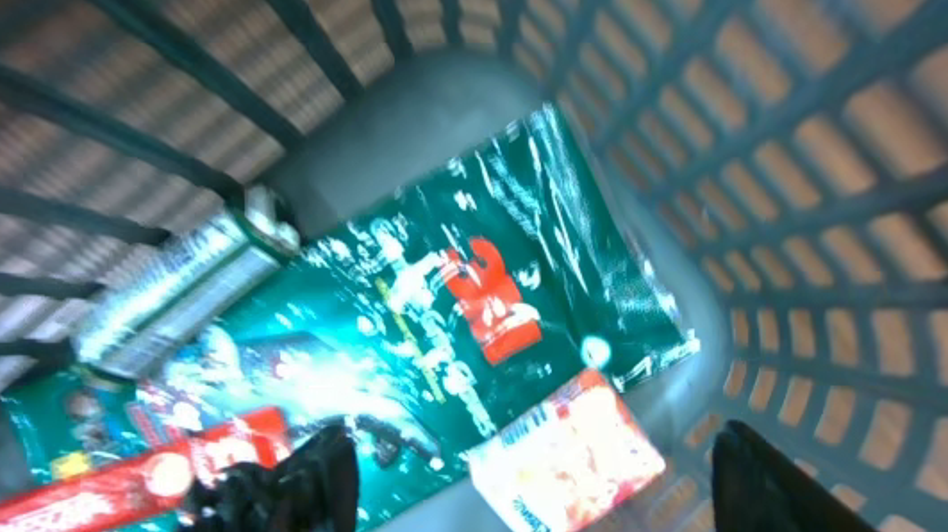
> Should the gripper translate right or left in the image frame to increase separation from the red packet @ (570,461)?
left
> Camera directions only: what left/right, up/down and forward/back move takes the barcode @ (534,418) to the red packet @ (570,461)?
right by 1.6 cm, down by 1.8 cm, back by 0.4 cm
